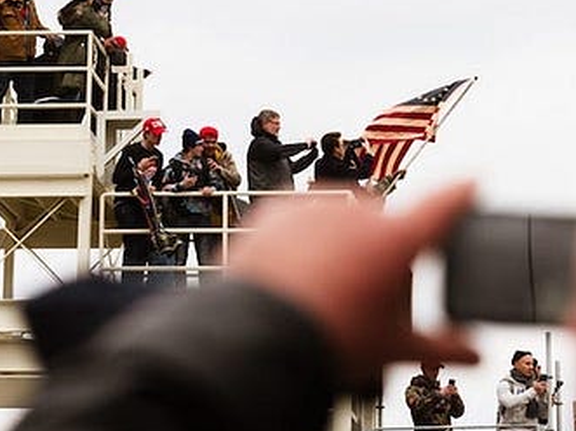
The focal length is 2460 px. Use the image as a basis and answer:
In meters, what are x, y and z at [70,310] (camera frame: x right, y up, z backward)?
(-0.13, -0.05, -1.43)

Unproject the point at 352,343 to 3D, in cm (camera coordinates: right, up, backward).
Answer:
(3, -7, -132)

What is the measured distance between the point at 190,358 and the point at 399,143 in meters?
23.2

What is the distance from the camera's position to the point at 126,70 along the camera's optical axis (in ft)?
88.1

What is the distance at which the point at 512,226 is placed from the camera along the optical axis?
143 cm

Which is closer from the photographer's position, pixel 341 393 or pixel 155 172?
pixel 341 393

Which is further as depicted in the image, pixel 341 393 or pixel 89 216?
pixel 89 216

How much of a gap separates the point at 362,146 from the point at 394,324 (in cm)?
2394

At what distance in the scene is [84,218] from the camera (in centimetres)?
2459

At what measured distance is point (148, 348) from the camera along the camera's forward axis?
4.18 ft

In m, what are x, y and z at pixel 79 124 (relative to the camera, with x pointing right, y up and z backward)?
(-2.14, 0.94, -25.18)

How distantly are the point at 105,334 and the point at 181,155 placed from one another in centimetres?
2367

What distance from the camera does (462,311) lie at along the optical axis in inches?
56.6

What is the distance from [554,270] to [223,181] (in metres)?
23.3

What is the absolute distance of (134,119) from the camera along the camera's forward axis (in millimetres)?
25509

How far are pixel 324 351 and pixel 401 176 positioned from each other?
2336 cm

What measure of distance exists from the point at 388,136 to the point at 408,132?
0.19 metres

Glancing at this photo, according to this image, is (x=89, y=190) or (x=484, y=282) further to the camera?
(x=89, y=190)

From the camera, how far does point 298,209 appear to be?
54.9 inches

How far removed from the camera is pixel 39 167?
24.7 metres

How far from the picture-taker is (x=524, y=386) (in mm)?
23382
